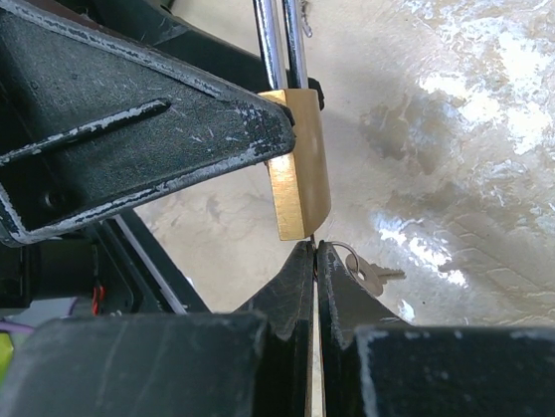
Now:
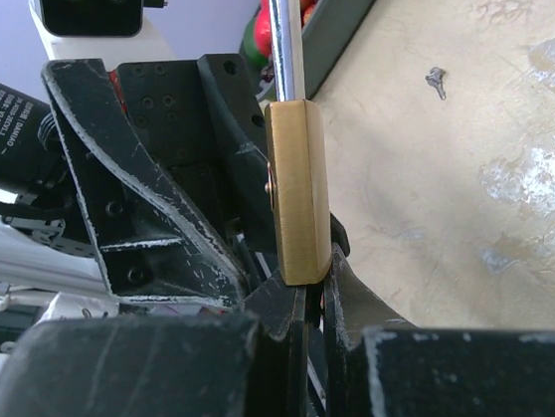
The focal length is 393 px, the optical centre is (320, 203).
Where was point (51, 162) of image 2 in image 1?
out of view
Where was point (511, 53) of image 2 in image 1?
out of view
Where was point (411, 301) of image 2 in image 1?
hidden
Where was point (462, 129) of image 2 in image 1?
[335, 73]
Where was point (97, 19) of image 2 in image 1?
moved
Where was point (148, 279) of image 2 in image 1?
moved
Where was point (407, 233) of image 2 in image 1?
hidden
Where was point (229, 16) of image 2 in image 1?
out of view
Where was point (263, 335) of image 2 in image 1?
on the gripper
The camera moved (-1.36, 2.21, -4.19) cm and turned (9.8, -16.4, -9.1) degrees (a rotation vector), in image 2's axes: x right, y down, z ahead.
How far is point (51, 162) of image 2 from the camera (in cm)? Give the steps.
In image 1: out of view, so can't triangulate
Depth ≈ 21.9 cm
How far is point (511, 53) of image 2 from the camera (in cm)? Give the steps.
In image 1: out of view, so can't triangulate
Depth ≈ 26.9 cm
